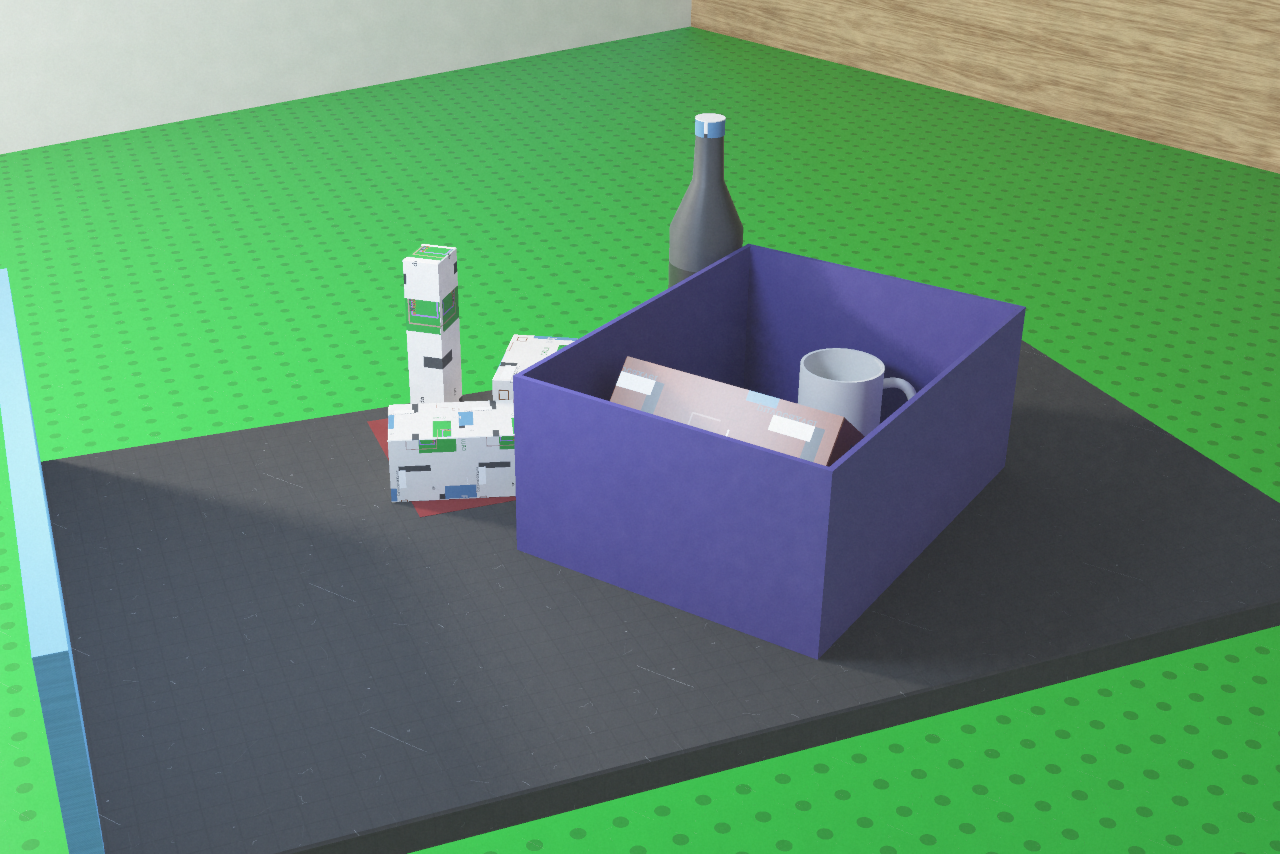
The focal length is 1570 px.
**Question:** 3.2 meters: is the box located at (433, 324) farther than that from the camera?
**Answer:** No

**Question:** Checking: how far is the spot at pixel (852, 557) from my camera right now? Tell me briefly.
**Answer:** It's 1.26 meters away.

**Question:** When you look at this picture and think about how far things are from the camera, which would you say is nearer, the spot at pixel (559, 521) or the spot at pixel (416, 13)? Tell me briefly.
**Answer:** Looks like the spot at pixel (559, 521).

